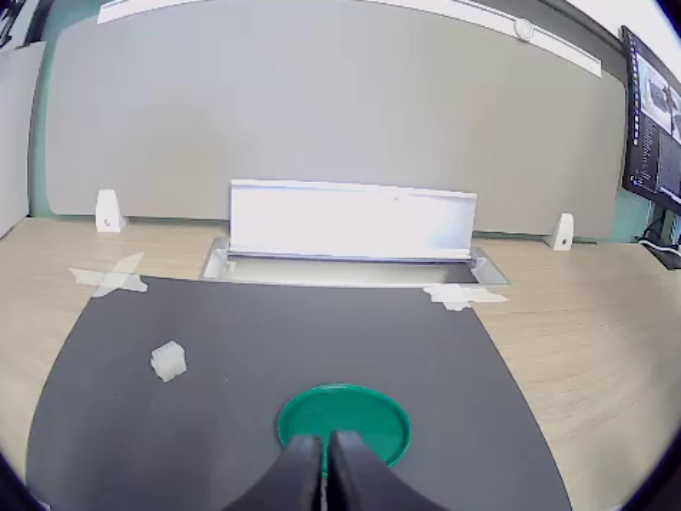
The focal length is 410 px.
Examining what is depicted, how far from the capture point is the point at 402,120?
474 mm

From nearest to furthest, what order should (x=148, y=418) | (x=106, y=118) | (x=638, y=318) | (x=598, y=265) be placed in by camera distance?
(x=148, y=418) < (x=638, y=318) < (x=106, y=118) < (x=598, y=265)

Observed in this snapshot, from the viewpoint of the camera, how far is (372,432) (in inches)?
9.43

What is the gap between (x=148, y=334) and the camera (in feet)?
1.003

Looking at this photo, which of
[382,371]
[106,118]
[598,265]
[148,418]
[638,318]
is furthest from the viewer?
[598,265]

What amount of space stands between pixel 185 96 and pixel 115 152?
0.129 meters

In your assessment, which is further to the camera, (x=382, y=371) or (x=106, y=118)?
(x=106, y=118)

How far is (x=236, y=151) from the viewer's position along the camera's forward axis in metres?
0.471

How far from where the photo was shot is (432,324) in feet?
1.201

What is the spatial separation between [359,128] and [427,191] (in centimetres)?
11.7

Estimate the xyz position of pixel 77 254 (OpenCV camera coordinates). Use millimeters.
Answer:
(-338, 5, 408)

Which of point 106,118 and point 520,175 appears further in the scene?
point 520,175

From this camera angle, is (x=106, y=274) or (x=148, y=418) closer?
(x=148, y=418)

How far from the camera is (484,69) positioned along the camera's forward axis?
17.65 inches

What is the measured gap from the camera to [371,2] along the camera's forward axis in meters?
0.401

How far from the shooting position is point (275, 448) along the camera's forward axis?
0.728 feet

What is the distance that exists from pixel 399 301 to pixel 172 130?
33.9 cm

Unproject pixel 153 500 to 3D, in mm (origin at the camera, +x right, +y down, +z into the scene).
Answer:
(-110, 150, 153)

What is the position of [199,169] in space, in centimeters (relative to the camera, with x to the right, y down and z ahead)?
(-17.7, -10.6, 47.6)

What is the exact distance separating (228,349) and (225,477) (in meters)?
0.131

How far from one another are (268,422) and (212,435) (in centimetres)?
4.1

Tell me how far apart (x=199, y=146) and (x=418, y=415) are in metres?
0.395

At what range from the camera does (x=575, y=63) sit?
442mm
